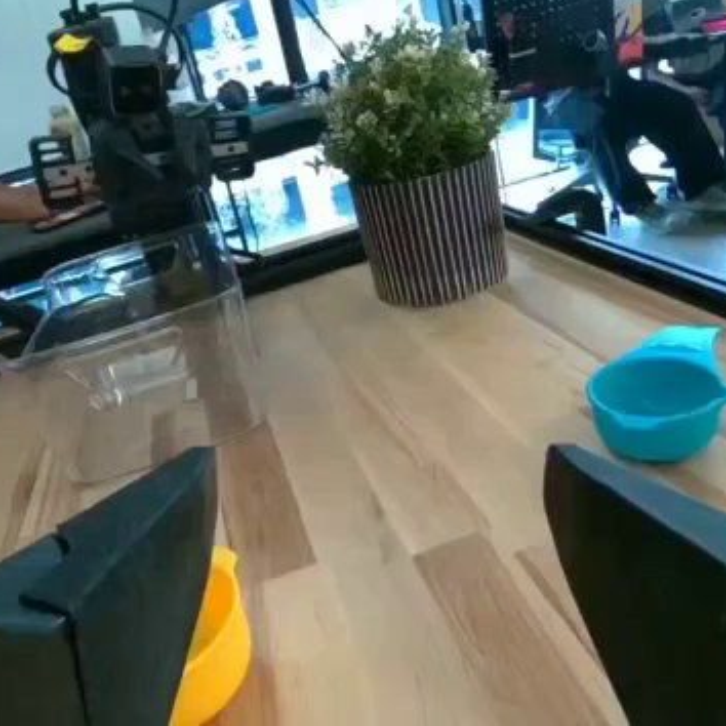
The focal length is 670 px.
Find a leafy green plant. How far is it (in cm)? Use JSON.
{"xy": [417, 113], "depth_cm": 52.3}
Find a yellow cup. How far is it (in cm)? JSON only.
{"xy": [220, 644], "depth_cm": 26.3}
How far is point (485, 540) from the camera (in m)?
0.33
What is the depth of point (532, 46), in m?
2.17
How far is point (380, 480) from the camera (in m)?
0.39
